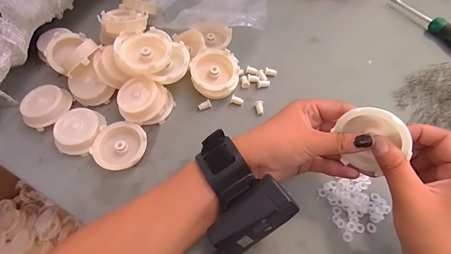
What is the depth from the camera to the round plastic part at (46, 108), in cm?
33.4
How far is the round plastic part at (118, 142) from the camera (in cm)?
31.2
